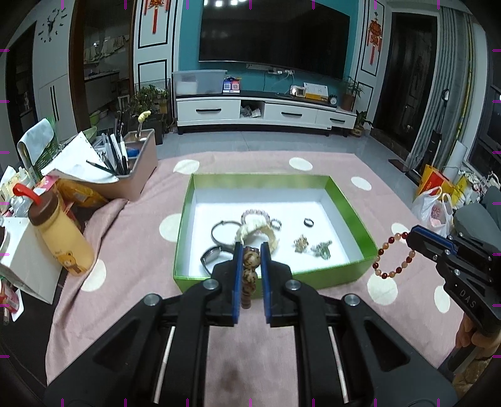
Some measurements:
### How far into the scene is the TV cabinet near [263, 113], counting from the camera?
1.77 m

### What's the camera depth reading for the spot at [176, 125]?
1.73 m

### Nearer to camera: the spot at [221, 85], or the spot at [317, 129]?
the spot at [221, 85]

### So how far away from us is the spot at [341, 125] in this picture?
2.01 m

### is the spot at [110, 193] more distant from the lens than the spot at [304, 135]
no

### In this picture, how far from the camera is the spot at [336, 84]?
1.92 m

